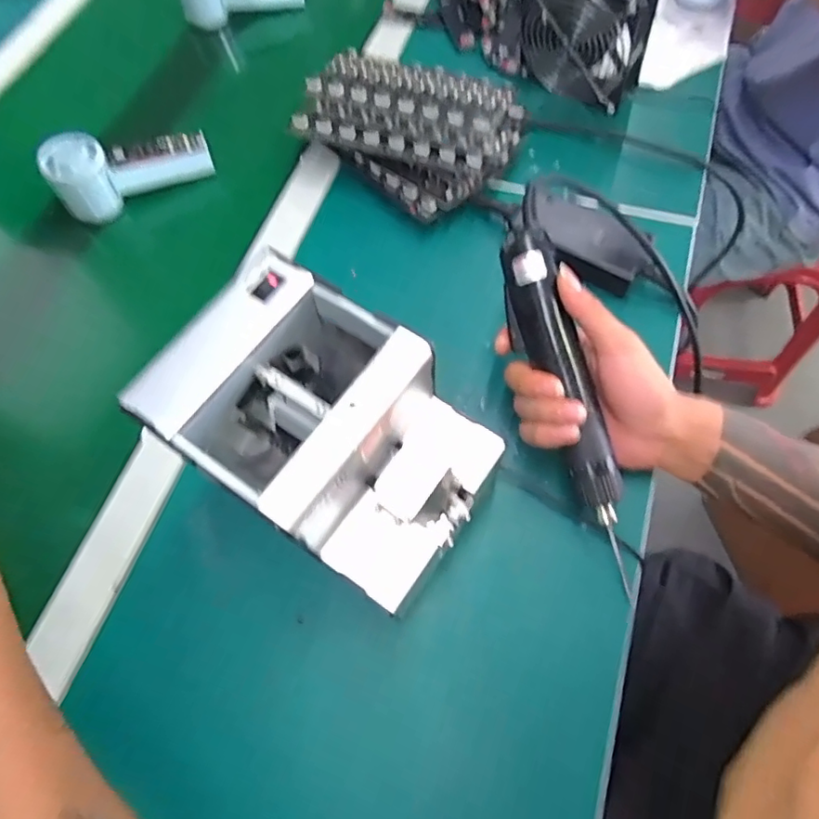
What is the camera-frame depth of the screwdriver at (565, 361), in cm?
37.7
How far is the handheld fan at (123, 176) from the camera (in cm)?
54.0
